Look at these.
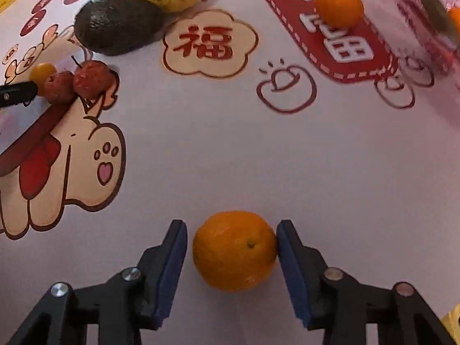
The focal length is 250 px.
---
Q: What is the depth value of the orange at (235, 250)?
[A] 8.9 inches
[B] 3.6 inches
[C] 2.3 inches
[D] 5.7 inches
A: [B] 3.6 inches
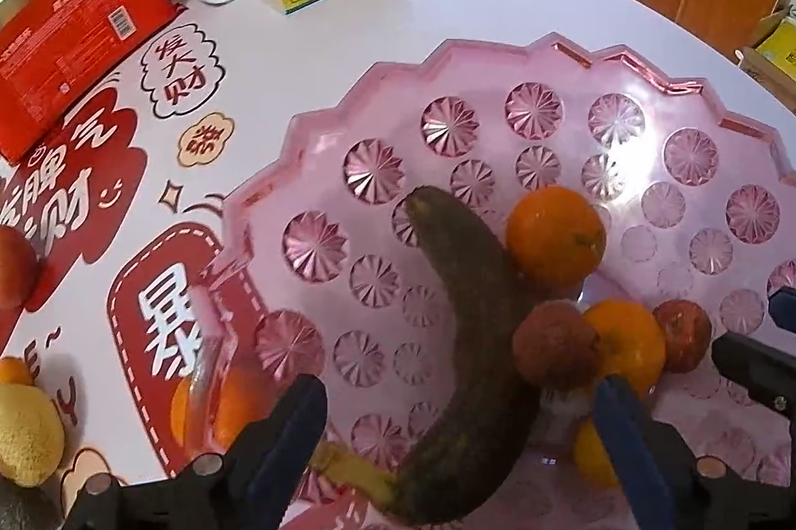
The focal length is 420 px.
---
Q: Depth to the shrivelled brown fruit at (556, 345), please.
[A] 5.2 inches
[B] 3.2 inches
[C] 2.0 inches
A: [A] 5.2 inches
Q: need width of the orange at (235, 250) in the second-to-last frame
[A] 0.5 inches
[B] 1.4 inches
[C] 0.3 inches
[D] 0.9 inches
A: [B] 1.4 inches
